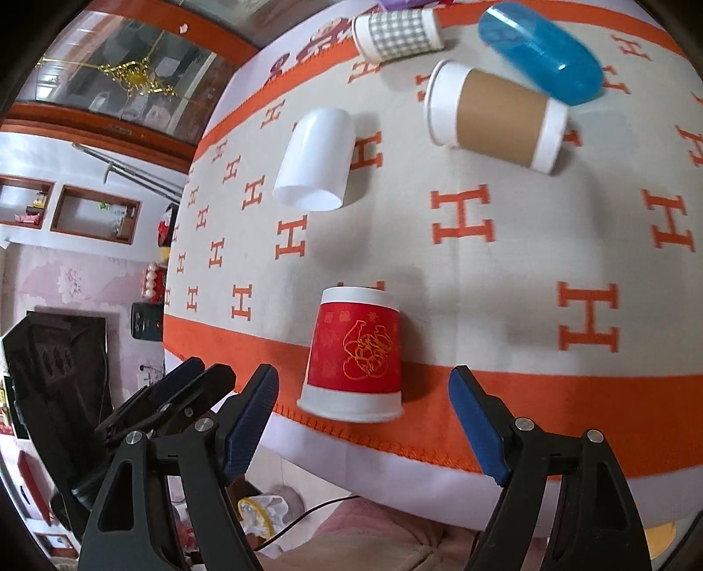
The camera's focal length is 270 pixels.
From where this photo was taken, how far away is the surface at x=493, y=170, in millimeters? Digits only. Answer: 170
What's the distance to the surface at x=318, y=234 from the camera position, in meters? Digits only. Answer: 0.257
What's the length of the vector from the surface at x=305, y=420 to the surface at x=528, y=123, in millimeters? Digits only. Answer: 303
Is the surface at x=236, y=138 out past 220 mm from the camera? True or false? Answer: True
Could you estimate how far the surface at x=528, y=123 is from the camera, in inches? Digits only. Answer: 4.3
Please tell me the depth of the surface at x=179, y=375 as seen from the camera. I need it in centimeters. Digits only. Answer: 18.7
